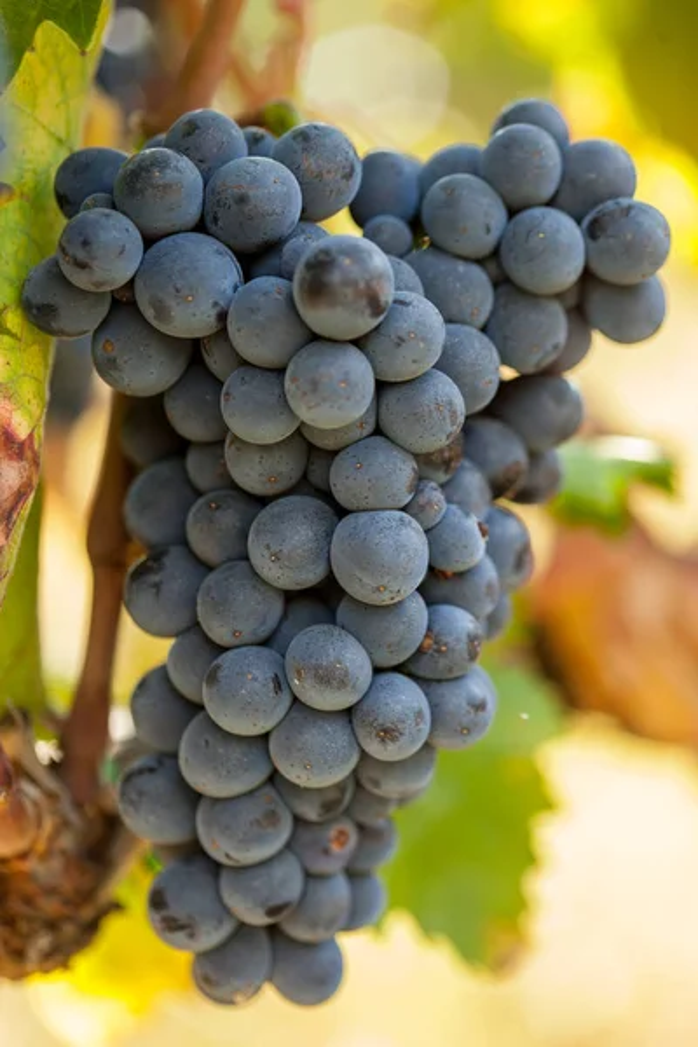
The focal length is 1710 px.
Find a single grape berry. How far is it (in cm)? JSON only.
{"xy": [342, 287], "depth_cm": 22.4}
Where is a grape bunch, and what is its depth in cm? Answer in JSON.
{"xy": [330, 484], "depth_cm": 24.5}
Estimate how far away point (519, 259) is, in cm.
25.9
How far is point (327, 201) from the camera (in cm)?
24.8
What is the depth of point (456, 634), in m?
0.250
